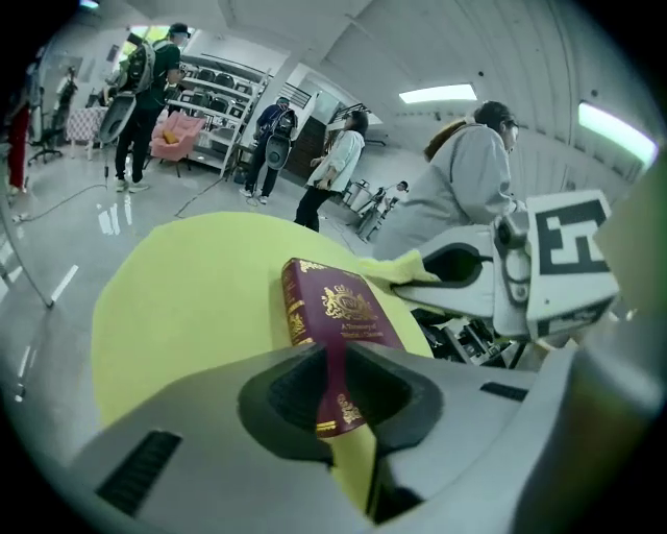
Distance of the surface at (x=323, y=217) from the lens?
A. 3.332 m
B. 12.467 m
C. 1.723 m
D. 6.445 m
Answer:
A
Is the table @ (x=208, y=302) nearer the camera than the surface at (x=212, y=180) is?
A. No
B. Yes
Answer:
B
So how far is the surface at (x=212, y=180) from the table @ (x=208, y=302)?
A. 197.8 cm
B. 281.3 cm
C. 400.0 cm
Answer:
B
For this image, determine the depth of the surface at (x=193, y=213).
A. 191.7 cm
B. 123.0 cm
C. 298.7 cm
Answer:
B
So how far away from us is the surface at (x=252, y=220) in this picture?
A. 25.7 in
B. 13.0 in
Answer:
B
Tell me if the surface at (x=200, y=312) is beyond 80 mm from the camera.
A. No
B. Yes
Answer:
B
